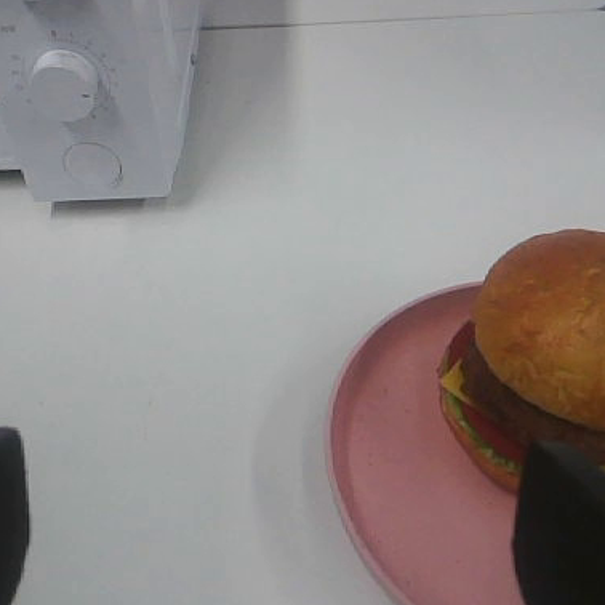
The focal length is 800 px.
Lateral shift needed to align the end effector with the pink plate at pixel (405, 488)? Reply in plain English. Something like 6.3 centimeters right.
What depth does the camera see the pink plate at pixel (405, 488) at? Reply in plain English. The depth is 36.8 centimeters.
